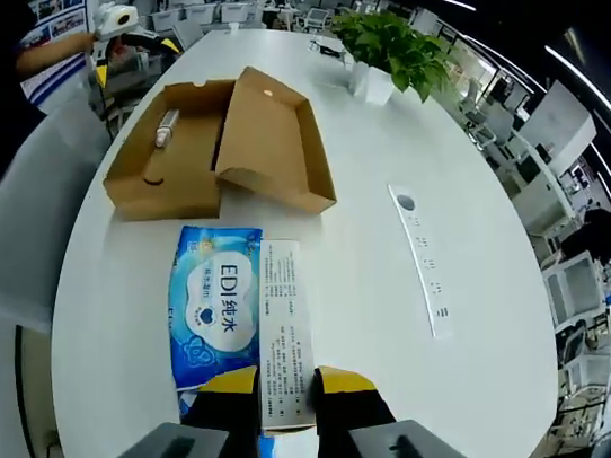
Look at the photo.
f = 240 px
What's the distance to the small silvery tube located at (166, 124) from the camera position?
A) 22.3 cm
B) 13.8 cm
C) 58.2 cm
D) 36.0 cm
D
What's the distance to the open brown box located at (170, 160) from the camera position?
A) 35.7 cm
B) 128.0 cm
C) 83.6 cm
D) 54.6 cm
A
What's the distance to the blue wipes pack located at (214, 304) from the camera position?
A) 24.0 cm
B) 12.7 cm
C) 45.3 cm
A
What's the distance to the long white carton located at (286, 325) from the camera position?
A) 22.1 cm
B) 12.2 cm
B
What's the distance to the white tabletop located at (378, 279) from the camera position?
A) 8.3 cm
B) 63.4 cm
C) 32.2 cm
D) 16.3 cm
C
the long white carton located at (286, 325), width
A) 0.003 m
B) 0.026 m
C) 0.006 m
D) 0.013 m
B
